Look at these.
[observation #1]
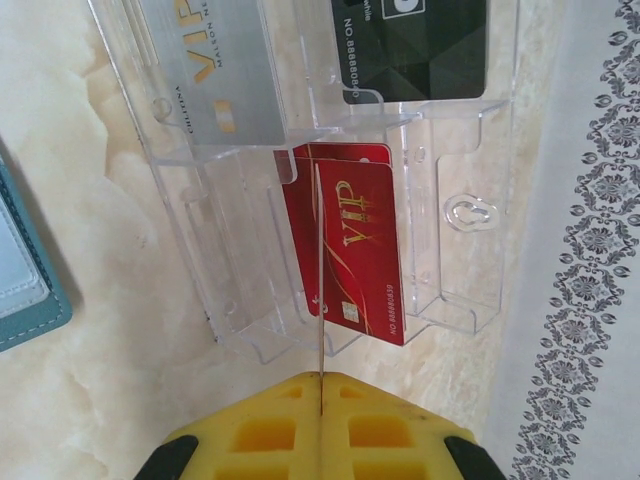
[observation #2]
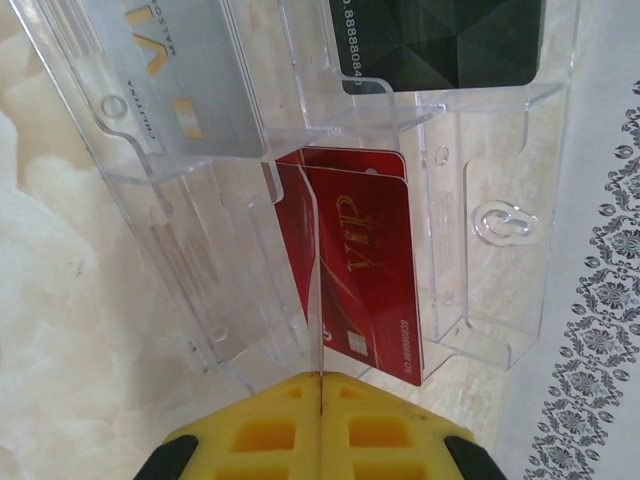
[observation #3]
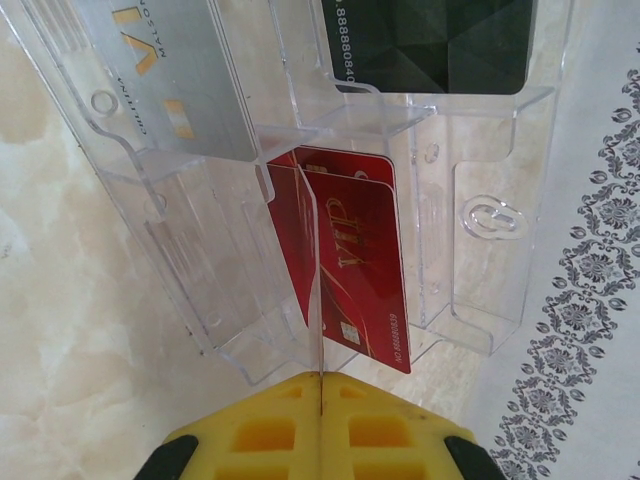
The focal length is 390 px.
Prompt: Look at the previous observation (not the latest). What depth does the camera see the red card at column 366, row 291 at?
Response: The red card at column 366, row 291 sits about 0.137 m away.

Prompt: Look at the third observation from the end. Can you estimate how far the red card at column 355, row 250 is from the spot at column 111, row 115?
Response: Close to 0.104 m.

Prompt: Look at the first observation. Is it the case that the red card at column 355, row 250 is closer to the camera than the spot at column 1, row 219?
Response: no

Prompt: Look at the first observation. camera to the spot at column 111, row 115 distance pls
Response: Somewhere near 0.142 m.

